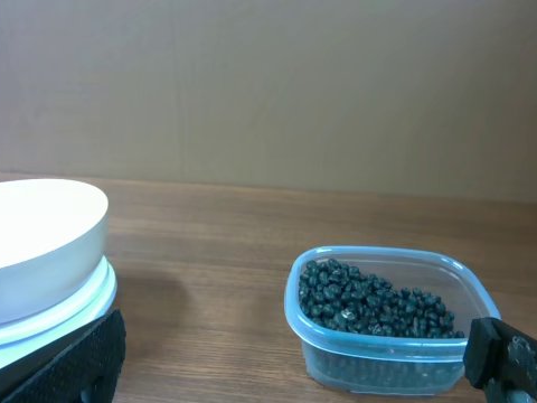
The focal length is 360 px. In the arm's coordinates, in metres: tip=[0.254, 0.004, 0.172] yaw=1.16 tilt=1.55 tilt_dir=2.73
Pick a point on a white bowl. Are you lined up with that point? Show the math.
White bowl: at (26, 224)
Where the gripper would land if lowered straight down: below the picture
Gap right in the picture ≈ -0.277 m
Gap up in the picture ≈ 0.249 m
Picture right, in the arm's axes = (cos(yaw), sin(yaw)) = (cos(1.16), sin(1.16)) = (0.399, 0.917)
Picture up, in the arm's axes = (-sin(yaw), cos(yaw)) = (-0.917, 0.399)
Move = gap right × picture right + gap up × picture up = -0.277 × (0.399, 0.917) + 0.249 × (-0.917, 0.399) = (-0.339, -0.155) m
Goal = tip + move = (0.254, 0.004) + (-0.339, -0.155) = (-0.085, -0.151) m
Length of the move = √((-0.339)² + (-0.155)²) = 0.373 m
Lined up (within 0.02 m)? 0.373 ≥ 0.02, so no
